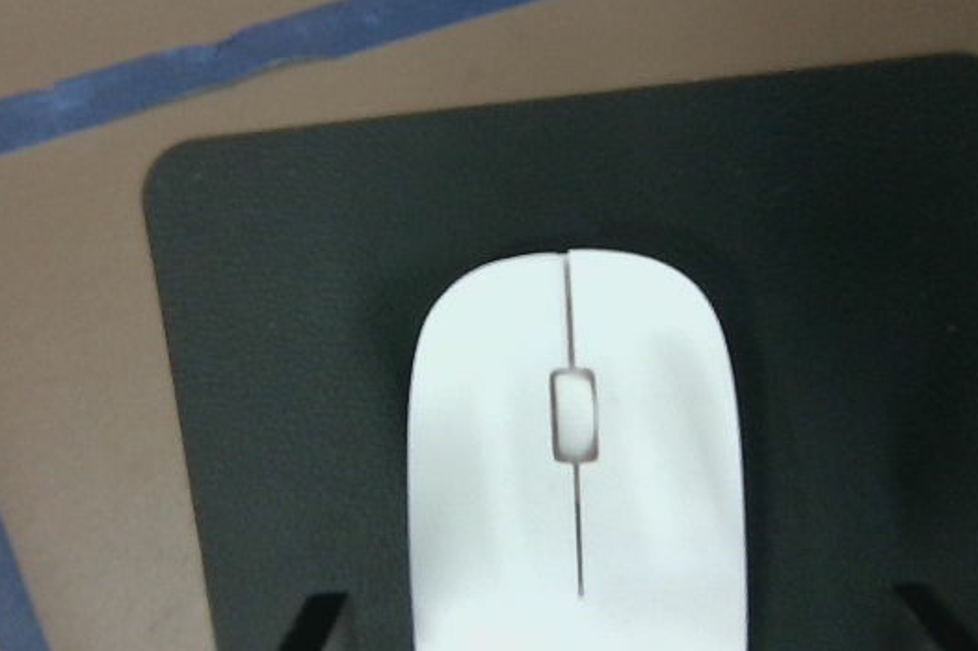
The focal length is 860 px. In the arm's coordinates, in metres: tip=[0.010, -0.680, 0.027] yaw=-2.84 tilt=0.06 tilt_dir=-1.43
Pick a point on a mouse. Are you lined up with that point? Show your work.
Mouse: pixel (579, 542)
Going straight down, the gripper lands at: (614, 613)
Offset right in the image ≈ -0.007 m
Offset up in the image ≈ 0.015 m
Image right, in the arm's axes = (cos(yaw), sin(yaw)) = (cos(-2.84), sin(-2.84)) = (-0.955, -0.297)
Image up, in the arm's axes = (-sin(yaw), cos(yaw)) = (0.297, -0.955)
Move = offset right × image right + offset up × image up = -0.007 × (-0.955, -0.297) + 0.015 × (0.297, -0.955) = (0.011, -0.012) m
Target = tip + move = (0.010, -0.680) + (0.011, -0.012) = (0.021, -0.692) m
Distance to move = √(0.011² + (-0.012)²) = 0.016 m
Lined up (within 0.02 m)? 0.016 < 0.02, so yes
